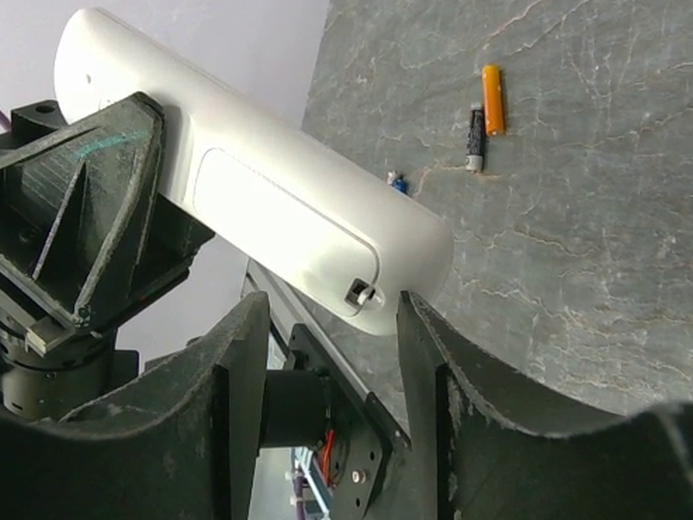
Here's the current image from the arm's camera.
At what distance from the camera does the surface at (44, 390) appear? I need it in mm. 260 millimetres.
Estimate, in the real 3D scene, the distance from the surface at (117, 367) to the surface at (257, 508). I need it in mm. 368 millimetres.
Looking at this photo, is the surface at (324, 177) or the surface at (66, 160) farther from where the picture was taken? The surface at (66, 160).
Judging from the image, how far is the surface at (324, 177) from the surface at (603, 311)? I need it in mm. 165 millimetres.
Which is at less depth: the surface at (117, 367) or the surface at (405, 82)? The surface at (117, 367).
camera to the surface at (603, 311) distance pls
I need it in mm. 249 millimetres.
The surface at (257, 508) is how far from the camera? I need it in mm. 606 millimetres.
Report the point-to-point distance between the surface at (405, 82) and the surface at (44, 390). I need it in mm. 323 millimetres.
